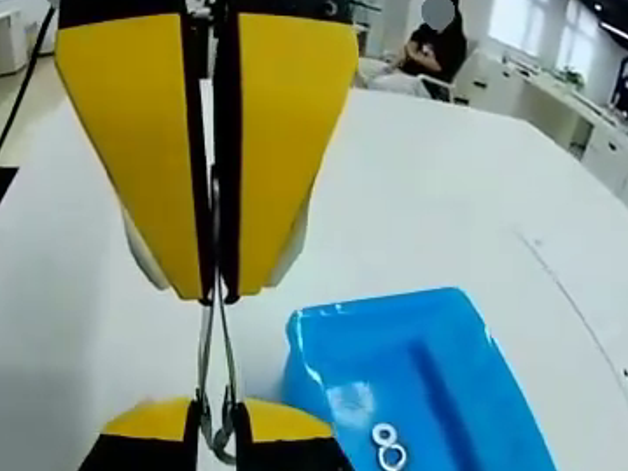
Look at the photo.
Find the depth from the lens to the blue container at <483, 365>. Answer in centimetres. Relative to the camera, the blue container at <483, 365> sits at a depth of 20 cm.
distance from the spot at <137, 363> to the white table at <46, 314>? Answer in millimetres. The spot at <137, 363> and the white table at <46, 314> sit about 76 mm from each other.
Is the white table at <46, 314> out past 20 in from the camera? no
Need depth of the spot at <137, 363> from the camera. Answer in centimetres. The spot at <137, 363> has a depth from the camera of 19 cm.
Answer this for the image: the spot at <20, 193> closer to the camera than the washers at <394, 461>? no
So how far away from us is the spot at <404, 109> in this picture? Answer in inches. The distance from the camera to the spot at <404, 109> is 27 in.
